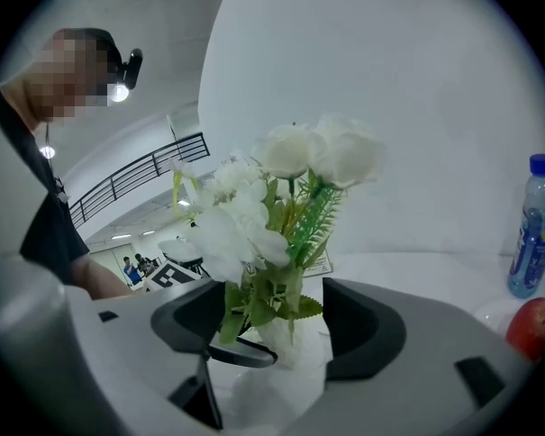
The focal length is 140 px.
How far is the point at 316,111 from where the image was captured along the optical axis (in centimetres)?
35.7

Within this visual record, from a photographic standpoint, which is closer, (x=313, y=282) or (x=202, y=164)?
(x=313, y=282)

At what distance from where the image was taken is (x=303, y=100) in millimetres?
372

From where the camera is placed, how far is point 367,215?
37.9 cm

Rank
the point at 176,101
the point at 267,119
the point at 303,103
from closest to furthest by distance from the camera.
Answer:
the point at 303,103 < the point at 267,119 < the point at 176,101

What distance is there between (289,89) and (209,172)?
351.0 cm

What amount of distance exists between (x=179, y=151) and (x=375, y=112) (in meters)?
4.479

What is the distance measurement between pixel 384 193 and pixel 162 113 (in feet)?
17.706

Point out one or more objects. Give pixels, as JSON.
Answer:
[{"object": "white flowers", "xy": [290, 157]}]

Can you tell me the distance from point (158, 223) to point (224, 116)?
17.736 feet

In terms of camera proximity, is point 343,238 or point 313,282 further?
point 343,238

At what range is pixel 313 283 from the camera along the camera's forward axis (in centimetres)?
38.8

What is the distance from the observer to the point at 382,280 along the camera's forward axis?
26.2 centimetres

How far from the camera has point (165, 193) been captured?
300.0cm

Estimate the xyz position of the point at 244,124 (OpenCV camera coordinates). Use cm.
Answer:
(-19.9, -66.4, 83.4)

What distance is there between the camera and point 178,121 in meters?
3.379

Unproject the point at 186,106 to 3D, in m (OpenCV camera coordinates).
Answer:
(-2.686, -3.456, 3.040)

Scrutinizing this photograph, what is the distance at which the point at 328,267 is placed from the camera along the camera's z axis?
1.300ft
